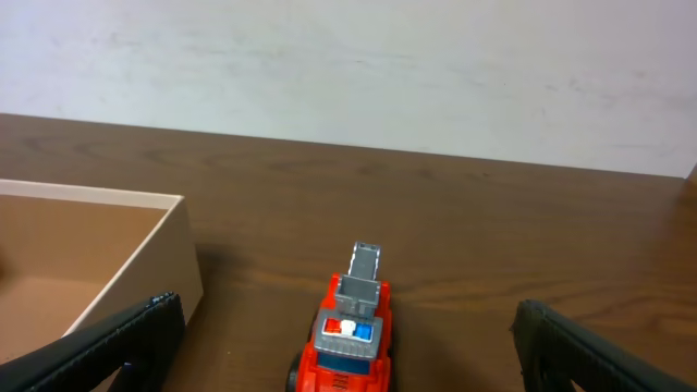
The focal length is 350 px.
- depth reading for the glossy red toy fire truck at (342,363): 21.1 cm
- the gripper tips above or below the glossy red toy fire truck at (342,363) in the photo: above
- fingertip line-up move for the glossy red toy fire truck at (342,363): left by 0.2 cm; down by 10.8 cm
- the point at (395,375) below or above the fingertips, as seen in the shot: below
